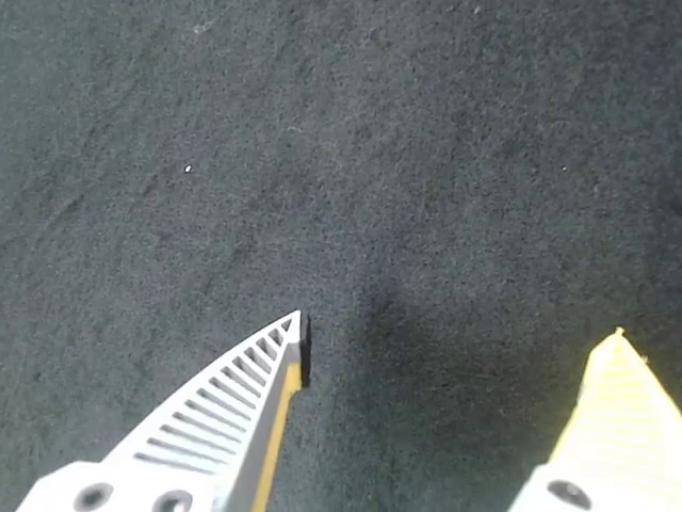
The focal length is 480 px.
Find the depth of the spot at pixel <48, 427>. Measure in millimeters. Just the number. 166
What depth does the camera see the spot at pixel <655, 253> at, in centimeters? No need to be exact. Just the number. 13
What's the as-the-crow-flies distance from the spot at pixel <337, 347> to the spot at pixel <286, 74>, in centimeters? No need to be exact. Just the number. 9
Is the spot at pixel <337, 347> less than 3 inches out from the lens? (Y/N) N
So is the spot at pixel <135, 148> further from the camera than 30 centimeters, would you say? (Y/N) N
